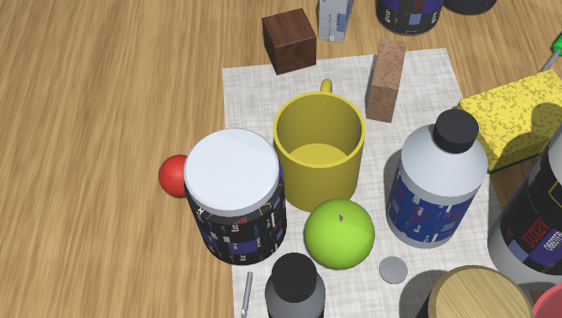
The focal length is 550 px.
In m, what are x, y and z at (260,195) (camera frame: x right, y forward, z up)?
(-0.015, 0.405, -0.027)

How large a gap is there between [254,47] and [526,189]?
1.125 ft

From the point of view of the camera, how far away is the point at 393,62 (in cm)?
53.6

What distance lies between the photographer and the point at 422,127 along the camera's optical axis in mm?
434

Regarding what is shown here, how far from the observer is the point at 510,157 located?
0.51 meters

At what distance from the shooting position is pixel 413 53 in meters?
0.62

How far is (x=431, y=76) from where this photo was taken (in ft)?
1.96

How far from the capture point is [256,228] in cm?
43.1

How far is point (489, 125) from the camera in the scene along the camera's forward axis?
519 millimetres

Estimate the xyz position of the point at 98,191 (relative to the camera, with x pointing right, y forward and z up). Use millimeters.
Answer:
(-176, 540, -31)

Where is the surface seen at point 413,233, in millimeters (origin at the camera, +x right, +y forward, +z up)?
(115, 475, -64)

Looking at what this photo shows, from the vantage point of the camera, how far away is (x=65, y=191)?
1.775ft

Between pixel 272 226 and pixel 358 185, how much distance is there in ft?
0.40

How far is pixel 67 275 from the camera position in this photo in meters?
0.50
